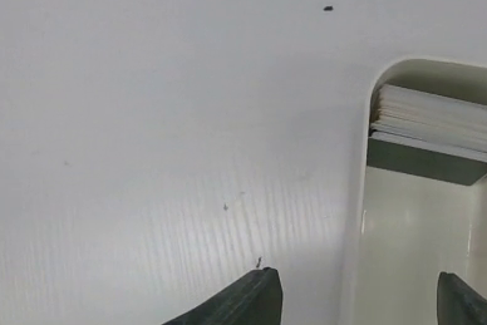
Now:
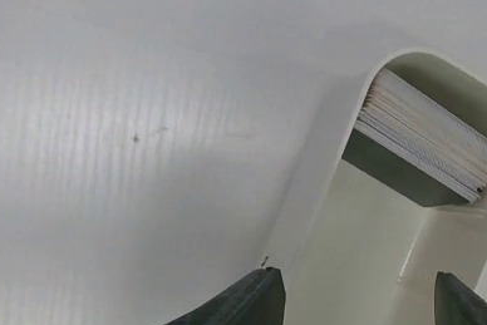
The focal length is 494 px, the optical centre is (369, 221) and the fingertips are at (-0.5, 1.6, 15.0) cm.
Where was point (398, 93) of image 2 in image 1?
[401, 99]
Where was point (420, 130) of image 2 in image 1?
[430, 121]
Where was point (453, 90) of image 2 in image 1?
[454, 81]
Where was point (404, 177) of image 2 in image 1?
[438, 165]
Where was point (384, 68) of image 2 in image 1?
[383, 84]
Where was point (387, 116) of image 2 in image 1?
[398, 120]
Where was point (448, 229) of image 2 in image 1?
out of view
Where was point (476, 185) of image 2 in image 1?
out of view
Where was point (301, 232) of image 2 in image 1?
[358, 234]
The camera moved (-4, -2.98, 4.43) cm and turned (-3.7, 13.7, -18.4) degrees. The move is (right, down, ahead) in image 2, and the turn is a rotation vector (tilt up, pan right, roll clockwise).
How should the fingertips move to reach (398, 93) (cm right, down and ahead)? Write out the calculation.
Match in image 1: (401, 99)
Lens distortion: small
Without the rotation = (401, 99) rotated by (3.7, -13.7, 18.4) degrees = (327, 62)
Disparity in x = 327 - 398 = -71 px
Pixels from centre = 327 - 369 = -42 px
Depth = (focal length * move right - pixels from centre * move ahead) / disparity = (494 * (-4) - (-42) * 4.43) / (-71) = (-1976 - (-186.06)) / (-71) = -1789.94 / (-71) = 25.2 cm
Right of the camera = (x - centre x) * depth / focal length = (398 - 369) * 25.2 / 494 = 1.5 cm
Down from the camera = (y - centre y) * depth / focal length = (93 - 221) * 25.2 / 494 = -6.5 cm
From the fingertips = (right, down, depth) - fingertips = (1.5, -6.5, 25.2) - (-0.5, 1.6, 15.0) = (2.0, -8.1, 10.2) cm
Would the fingertips close on that exact spot? no
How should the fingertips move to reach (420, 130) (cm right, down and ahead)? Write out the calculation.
Match in image 1: (430, 121)
Lens distortion: small
Without the rotation = (430, 121) rotated by (3.7, -13.7, 18.4) degrees = (347, 94)
Disparity in x = 347 - 420 = -73 px
Pixels from centre = 347 - 369 = -22 px
Depth = (focal length * move right - pixels from centre * move ahead) / disparity = (494 * (-4) - (-22) * 4.43) / (-73) = (-1976 - (-97.46)) / (-73) = -1878.54 / (-73) = 25.7 cm
Right of the camera = (x - centre x) * depth / focal length = (420 - 369) * 25.7 / 494 = 2.7 cm
Down from the camera = (y - centre y) * depth / focal length = (130 - 221) * 25.7 / 494 = -4.7 cm
From the fingertips = (right, down, depth) - fingertips = (2.7, -4.7, 25.7) - (-0.5, 1.6, 15.0) = (3.2, -6.3, 10.7) cm
Would the fingertips close on that exact spot? no
